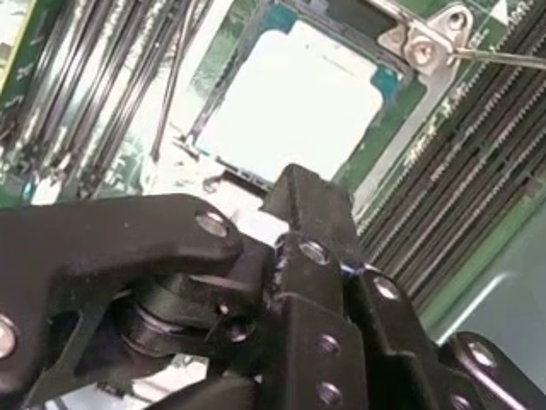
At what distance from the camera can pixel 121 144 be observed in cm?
22.9

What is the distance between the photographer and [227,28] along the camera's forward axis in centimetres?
21.0

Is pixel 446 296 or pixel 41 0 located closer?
pixel 41 0

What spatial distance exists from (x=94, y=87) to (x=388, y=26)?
94 mm

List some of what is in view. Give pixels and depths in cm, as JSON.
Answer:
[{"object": "thin lever", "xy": [543, 64], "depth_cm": 21.1}]

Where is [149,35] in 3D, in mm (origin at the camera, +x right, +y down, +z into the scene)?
(-38, -52, 211)

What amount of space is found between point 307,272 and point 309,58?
10.4 cm

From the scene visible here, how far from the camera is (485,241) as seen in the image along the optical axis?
24.3 centimetres

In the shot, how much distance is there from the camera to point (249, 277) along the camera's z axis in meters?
0.12

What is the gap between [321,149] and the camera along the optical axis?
221 millimetres

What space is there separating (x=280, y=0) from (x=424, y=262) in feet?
0.34

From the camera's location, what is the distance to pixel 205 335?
114 millimetres

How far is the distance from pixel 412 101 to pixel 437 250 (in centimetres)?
5.7

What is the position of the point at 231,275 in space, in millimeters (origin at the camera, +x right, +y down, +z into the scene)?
(-7, 12, 115)

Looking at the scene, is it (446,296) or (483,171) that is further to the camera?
(446,296)

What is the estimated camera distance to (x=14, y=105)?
210mm

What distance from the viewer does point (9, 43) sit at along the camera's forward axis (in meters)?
0.21

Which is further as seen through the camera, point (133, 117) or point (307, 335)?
point (133, 117)
